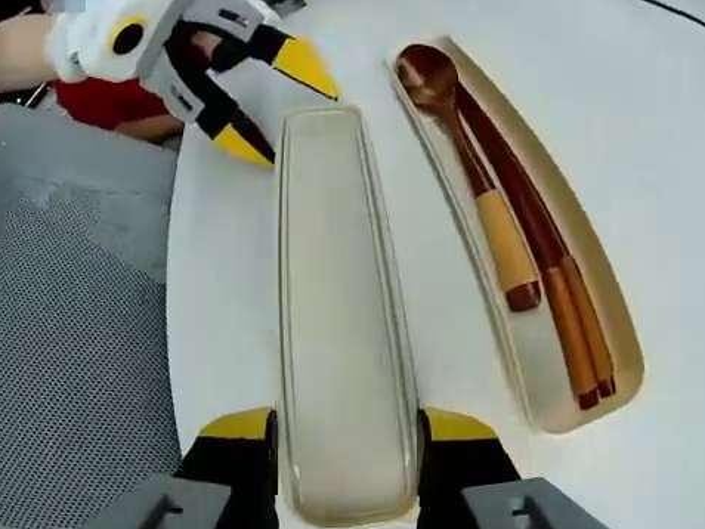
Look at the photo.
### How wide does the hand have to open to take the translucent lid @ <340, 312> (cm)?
5.5 cm.

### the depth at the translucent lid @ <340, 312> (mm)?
142 mm.

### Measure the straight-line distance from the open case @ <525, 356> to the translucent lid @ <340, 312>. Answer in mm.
85 mm.

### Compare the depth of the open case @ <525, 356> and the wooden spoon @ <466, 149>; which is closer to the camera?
The open case.

